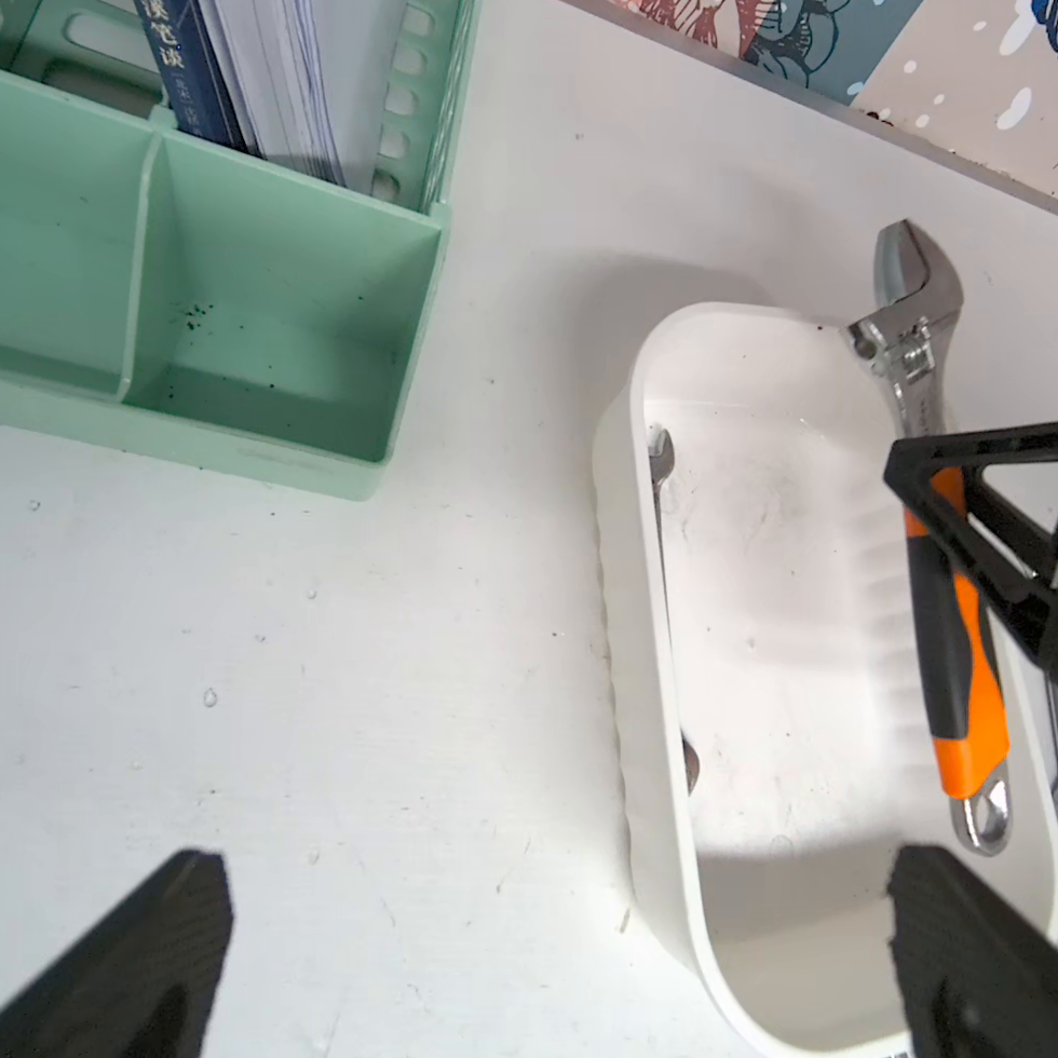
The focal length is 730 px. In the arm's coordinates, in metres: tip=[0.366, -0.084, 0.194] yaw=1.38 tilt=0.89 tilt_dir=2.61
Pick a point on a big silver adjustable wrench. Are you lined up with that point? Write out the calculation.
Big silver adjustable wrench: pixel (955, 659)
Going straight down, the gripper lands at: (362, 800)
Error right in the image ≈ 0.170 m
Error up in the image ≈ 0.040 m
Image right, in the arm's axes = (cos(yaw), sin(yaw)) = (cos(1.38), sin(1.38)) = (0.190, 0.982)
Image up, in the arm's axes = (-sin(yaw), cos(yaw)) = (-0.982, 0.190)
Move = error right · image right + error up · image up = 0.170 · (0.190, 0.982) + 0.040 · (-0.982, 0.190) = (-0.007, 0.175) m
New position = tip + move = (0.366, -0.084) + (-0.007, 0.175) = (0.359, 0.091) m
Length of the move = √((-0.007)² + 0.175²) = 0.175 m
Lined up (within 0.02 m)? 0.175 ≥ 0.02, so no
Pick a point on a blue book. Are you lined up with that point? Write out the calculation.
Blue book: pixel (151, 0)
Going straight down, the gripper lands at: (362, 800)
Error right in the image ≈ -0.082 m
Error up in the image ≈ 0.173 m
Image right, in the arm's axes = (cos(yaw), sin(yaw)) = (cos(1.38), sin(1.38)) = (0.190, 0.982)
Image up, in the arm's axes = (-sin(yaw), cos(yaw)) = (-0.982, 0.190)
Move = error right · image right + error up · image up = -0.082 · (0.190, 0.982) + 0.173 · (-0.982, 0.190) = (-0.185, -0.048) m
New position = tip + move = (0.366, -0.084) + (-0.185, -0.048) = (0.181, -0.132) m
Length of the move = √((-0.185)² + (-0.048)²) = 0.191 m
Lined up (within 0.02 m)? 0.191 ≥ 0.02, so no
